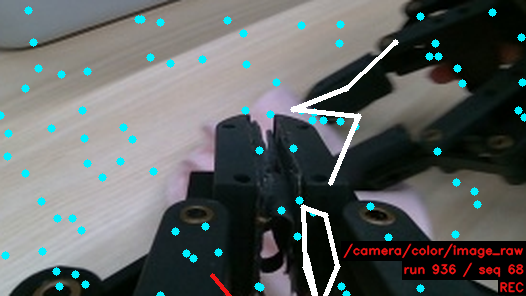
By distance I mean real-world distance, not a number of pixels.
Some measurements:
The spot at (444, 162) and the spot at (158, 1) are 18.4 cm apart.
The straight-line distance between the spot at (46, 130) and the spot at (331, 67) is 16.4 cm.
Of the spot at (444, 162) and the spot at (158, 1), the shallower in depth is the spot at (444, 162).
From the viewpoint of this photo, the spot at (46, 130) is 18.2 cm away.
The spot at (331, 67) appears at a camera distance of 25.6 cm.
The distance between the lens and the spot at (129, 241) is 16.1 cm.
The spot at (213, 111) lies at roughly 21.2 cm from the camera.
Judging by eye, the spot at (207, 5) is 26.8 cm from the camera.
